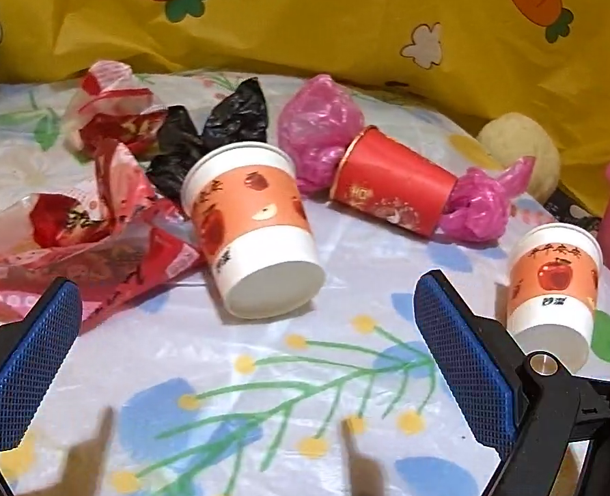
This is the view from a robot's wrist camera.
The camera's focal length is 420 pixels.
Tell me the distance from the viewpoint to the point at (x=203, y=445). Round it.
6 inches

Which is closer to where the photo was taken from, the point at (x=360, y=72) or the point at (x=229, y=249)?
the point at (x=229, y=249)

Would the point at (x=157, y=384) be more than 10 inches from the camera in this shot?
no

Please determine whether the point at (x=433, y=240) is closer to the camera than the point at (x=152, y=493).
no

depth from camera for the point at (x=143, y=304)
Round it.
8 inches

